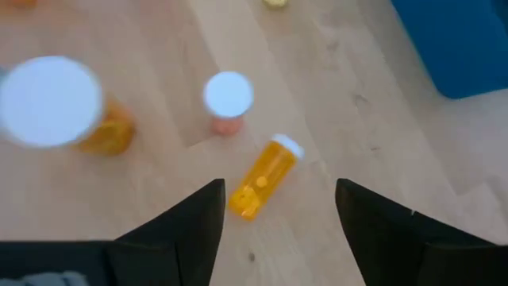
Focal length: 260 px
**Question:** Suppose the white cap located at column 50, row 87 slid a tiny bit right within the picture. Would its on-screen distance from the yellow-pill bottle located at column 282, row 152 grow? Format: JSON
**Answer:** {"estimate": "no"}

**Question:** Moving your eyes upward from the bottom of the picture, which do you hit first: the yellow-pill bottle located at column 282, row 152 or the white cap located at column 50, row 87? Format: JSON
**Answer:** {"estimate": "the yellow-pill bottle"}

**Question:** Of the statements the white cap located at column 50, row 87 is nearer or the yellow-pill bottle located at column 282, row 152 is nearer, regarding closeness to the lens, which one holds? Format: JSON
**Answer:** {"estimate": "the white cap is nearer"}

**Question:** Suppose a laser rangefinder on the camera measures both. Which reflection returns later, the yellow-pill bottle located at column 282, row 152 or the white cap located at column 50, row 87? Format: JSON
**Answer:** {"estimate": "the yellow-pill bottle"}

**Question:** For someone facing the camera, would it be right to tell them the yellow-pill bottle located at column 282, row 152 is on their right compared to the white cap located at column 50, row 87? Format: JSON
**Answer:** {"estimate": "no"}

